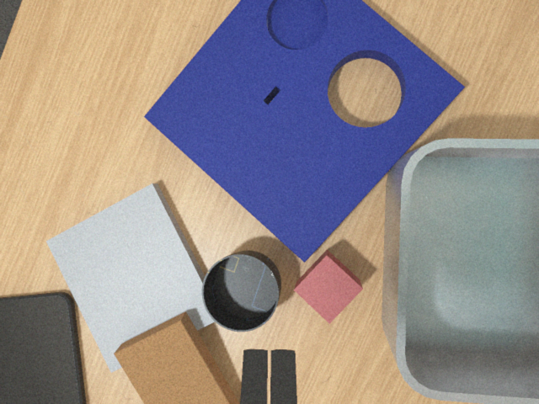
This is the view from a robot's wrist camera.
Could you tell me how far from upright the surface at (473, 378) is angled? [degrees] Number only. 0
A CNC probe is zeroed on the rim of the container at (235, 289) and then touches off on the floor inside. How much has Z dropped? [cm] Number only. 3
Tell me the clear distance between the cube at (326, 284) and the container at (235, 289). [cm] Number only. 1
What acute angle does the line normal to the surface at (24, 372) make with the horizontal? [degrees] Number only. 90
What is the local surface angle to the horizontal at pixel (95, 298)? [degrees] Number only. 0
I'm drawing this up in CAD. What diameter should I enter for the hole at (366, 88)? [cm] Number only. 5
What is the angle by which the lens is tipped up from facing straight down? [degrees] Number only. 7
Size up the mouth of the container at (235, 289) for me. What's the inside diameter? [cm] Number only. 5
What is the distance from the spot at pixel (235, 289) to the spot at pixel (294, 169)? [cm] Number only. 9
